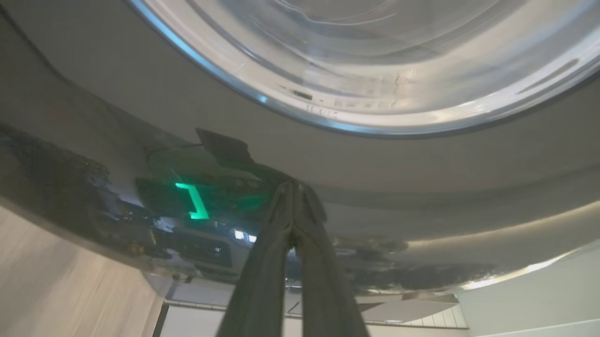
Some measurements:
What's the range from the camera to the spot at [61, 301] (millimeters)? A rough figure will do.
645
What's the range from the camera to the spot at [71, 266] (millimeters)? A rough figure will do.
658
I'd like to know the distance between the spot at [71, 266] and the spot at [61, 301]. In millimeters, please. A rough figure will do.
109
